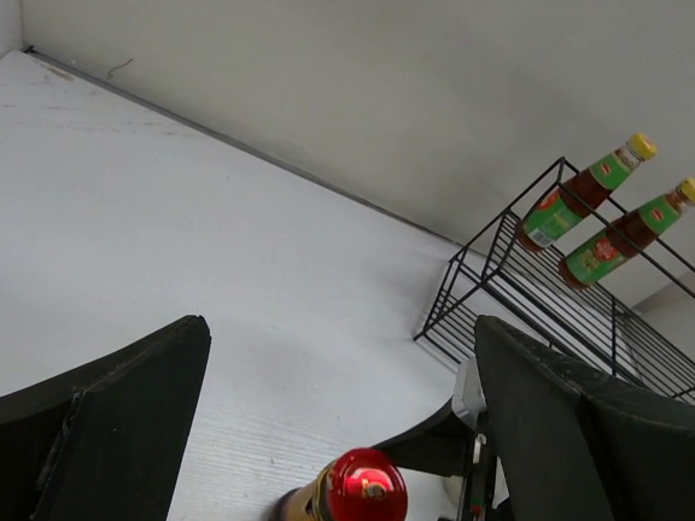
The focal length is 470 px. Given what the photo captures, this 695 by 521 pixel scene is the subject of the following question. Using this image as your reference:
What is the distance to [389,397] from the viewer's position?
0.560m

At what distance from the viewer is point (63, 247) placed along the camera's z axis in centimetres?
47.4

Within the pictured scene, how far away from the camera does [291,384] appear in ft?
1.668

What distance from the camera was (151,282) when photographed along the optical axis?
498mm

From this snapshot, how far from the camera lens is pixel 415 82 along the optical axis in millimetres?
636

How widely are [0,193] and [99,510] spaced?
0.506m

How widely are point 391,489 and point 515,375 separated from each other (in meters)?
0.271

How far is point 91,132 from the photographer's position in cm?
57.6

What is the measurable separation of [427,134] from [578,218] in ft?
0.796

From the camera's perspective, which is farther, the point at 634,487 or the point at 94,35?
the point at 94,35

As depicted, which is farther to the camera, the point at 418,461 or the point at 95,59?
the point at 95,59

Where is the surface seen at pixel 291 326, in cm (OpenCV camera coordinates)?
(-6.5, 7.7, 55.2)

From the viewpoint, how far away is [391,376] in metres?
0.580

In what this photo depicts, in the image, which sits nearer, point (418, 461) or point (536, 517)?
point (536, 517)

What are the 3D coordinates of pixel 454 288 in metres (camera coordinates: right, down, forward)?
(0.169, 0.045, 0.742)

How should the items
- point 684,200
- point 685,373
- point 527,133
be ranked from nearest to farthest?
point 684,200 < point 527,133 < point 685,373

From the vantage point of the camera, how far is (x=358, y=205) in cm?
74.8

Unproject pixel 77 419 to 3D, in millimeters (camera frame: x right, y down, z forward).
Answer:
(-44, 26, 77)

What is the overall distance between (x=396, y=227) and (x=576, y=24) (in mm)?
363

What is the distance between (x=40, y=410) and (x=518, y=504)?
10.2 centimetres

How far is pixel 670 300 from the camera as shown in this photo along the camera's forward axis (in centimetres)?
96.3

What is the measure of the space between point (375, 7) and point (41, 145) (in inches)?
16.31

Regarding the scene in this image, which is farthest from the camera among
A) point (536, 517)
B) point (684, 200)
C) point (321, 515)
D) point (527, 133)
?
point (527, 133)
